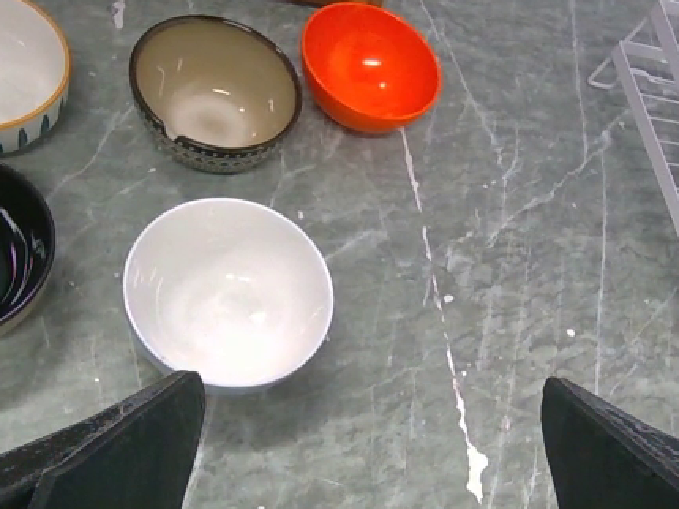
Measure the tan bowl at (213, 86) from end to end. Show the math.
Physical size ≈ 11.3 cm
Endpoints: (181, 18), (253, 164)
Size in the image = sqrt((253 - 181)^2 + (164 - 18)^2) = 163 px
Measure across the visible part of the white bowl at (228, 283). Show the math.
Physical size ≈ 11.6 cm
Endpoints: (123, 295), (332, 295)
Size in the image = 332 - 123 = 209 px
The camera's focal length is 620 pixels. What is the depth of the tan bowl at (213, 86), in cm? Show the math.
Depth = focal length * physical size / size in the image = 620 * 11.3 / 163 = 43.0 cm
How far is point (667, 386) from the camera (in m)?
0.523
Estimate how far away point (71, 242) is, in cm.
39.2
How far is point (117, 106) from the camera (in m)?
0.440
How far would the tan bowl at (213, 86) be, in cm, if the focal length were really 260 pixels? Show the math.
Depth = focal length * physical size / size in the image = 260 * 11.3 / 163 = 18.0 cm
